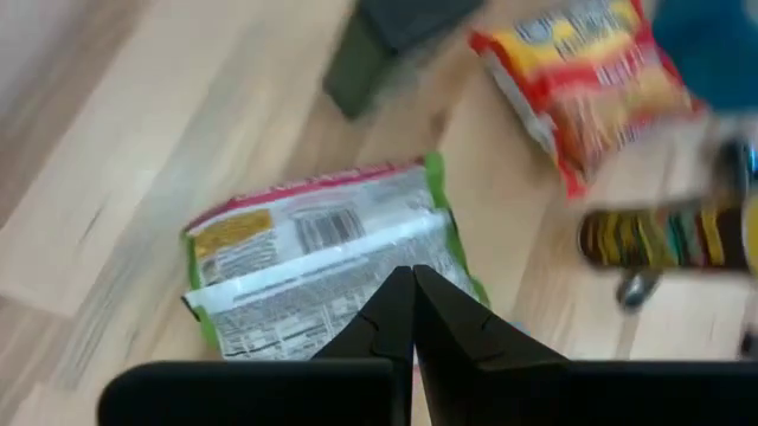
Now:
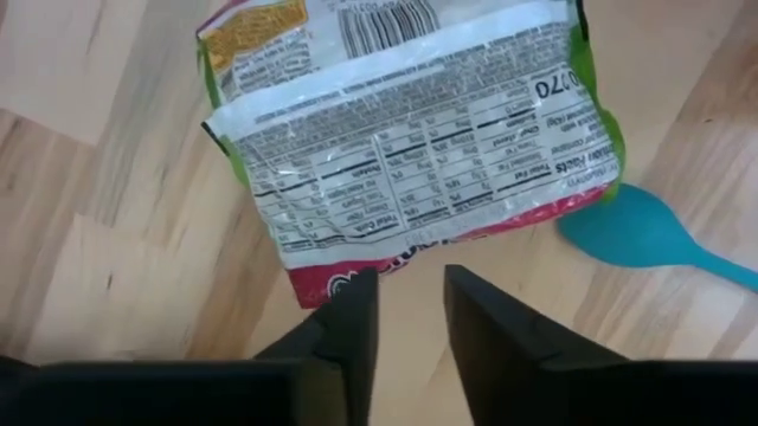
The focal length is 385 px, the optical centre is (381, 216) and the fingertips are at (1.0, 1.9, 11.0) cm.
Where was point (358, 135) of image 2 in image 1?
[311, 307]
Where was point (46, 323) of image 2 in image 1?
out of view
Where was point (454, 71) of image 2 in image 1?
[375, 261]
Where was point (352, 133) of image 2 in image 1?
[306, 305]
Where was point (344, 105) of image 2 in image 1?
[300, 286]
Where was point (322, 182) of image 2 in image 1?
[284, 343]
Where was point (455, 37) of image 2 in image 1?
[374, 240]
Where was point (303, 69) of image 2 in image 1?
[271, 260]
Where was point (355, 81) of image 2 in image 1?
[308, 269]
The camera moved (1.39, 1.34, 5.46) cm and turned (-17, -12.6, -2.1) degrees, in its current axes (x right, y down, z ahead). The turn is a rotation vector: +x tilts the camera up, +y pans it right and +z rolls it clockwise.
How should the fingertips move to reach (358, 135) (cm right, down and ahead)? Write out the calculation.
In image 1: (311, 307)
Lens distortion: small
With the camera's turn undone = (311, 307) rotated by (17, 12.6, 2.1) degrees = (397, 189)
Parallax in y = 189 − 135 = 54 px
Pixels from centre = 189 − 216 = -27 px
Depth = (focal length × move down − pixels from centre × move ahead) ÷ parallax = (385 × 1.34 − (-27) × 5.46) ÷ 54 = (515.9 − (-147.42)) ÷ 54 = 663.32 ÷ 54 = 12.3 cm
Right of the camera = (x − centre x) × depth ÷ focal length = (358 − 381) × 12.3 ÷ 385 = -0.7 cm
Down from the camera = (y − centre y) × depth ÷ focal length = (135 − 216) × 12.3 ÷ 385 = -2.6 cm
From the fingertips = (right, down, depth) − fingertips = (-0.7, -2.6, 12.3) − (1.0, 1.9, 11.0) = (-1.7, -4.5, 1.3) cm
If I closed now, would that point be between the fingertips? no
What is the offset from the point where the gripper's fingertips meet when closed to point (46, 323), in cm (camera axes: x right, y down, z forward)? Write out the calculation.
In image 1: out of view, so can't triangulate
Depth ≈ 16.8 cm
Right of the camera ≈ -14.8 cm
Down from the camera ≈ 4.7 cm
From the fingertips = (right, down, depth) − fingertips = (-14.8, 4.7, 16.8) − (1.0, 1.9, 11.0) = (-15.8, 2.8, 5.8) cm
If I closed now, would that point be between the fingertips? no
